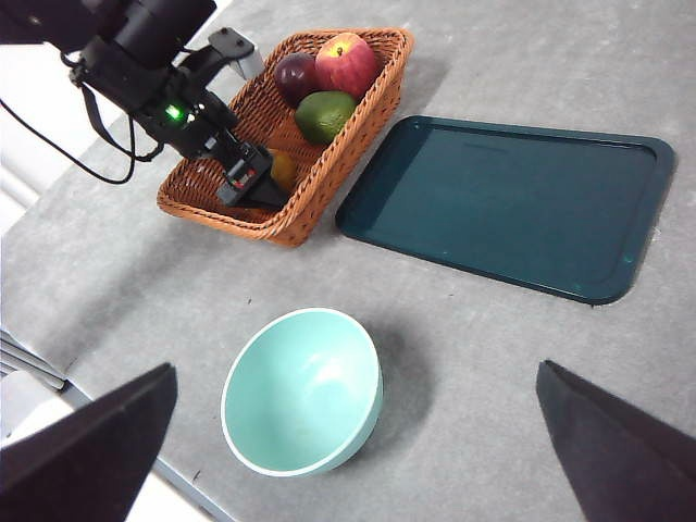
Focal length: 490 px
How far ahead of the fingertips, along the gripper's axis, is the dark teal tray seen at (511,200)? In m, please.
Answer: 0.314 m
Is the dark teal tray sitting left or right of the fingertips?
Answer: Right
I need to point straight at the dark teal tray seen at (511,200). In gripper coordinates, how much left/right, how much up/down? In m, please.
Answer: 0.135 m to the right / 0.035 m down
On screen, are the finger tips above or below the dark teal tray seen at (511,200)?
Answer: Below
